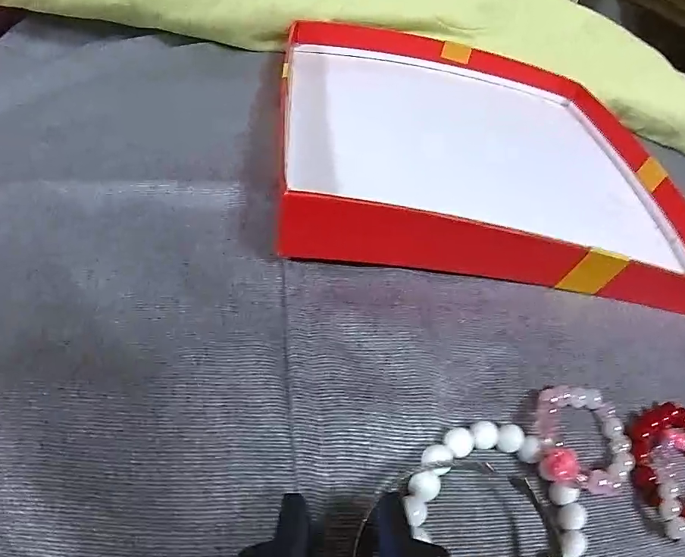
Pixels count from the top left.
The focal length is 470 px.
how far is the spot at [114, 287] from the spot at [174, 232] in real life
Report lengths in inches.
about 1.4 in
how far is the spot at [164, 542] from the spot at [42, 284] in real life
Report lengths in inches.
about 4.5 in
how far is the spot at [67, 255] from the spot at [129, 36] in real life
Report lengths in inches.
about 10.9 in
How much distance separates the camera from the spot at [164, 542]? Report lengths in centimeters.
about 10.3 cm
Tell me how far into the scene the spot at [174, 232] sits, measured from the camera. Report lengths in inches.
about 7.3 in
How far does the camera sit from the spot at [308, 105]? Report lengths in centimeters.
about 27.5 cm
